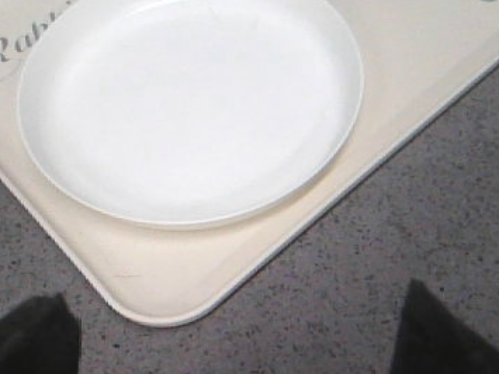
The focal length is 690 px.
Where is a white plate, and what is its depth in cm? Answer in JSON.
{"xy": [193, 93], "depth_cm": 38.2}
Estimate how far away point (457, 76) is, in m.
0.377
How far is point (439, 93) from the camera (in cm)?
37.2
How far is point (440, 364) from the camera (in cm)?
10.0
